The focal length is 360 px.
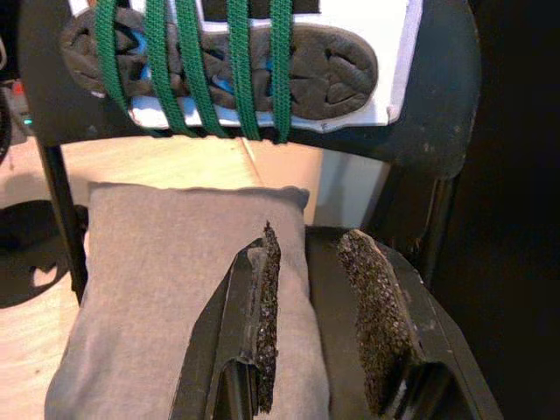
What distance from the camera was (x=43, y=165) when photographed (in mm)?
372

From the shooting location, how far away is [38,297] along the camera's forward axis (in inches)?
35.26

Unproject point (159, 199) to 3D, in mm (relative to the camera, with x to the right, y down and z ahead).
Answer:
(-154, -8, 453)

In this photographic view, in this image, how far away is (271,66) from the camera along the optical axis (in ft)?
0.89

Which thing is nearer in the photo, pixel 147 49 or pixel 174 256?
pixel 147 49

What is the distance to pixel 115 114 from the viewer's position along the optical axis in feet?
1.03

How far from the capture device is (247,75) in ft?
0.90

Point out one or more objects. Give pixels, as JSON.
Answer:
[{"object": "bare seat", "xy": [328, 254]}]

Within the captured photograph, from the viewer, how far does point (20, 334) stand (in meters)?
0.88

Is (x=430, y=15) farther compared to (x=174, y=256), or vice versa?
(x=174, y=256)

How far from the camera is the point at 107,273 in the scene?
1.273 feet

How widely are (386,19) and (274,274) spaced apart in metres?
0.25

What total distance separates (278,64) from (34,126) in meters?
0.25

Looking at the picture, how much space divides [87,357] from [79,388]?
2.7 cm

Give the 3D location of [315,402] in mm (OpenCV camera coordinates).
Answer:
(34, 186, 336)

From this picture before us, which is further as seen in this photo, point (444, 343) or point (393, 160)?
point (393, 160)

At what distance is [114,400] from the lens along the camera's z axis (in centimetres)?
29.5

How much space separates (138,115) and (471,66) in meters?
0.28
